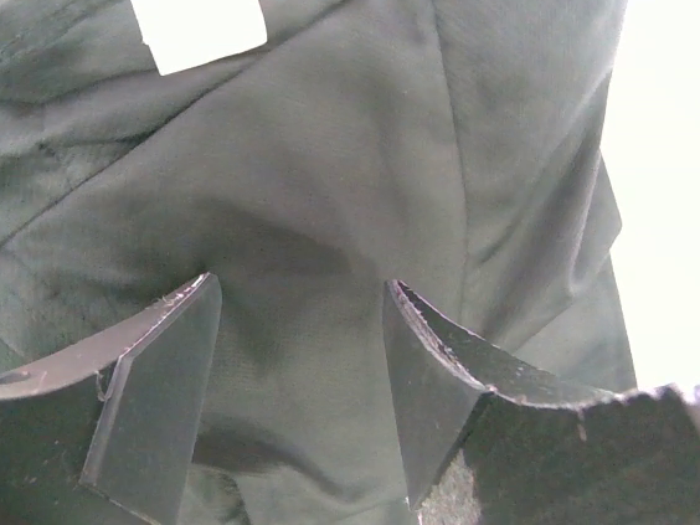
Considering only the image's vertical axis, to reach the cloth at pixel (407, 134), which way does the small white square label need to move?
down
Hey, are your fingertips off to the left of the cloth at pixel (407, 134)?
yep
If we want the gripper closer to the small white square label, do we nudge it right or left?
left
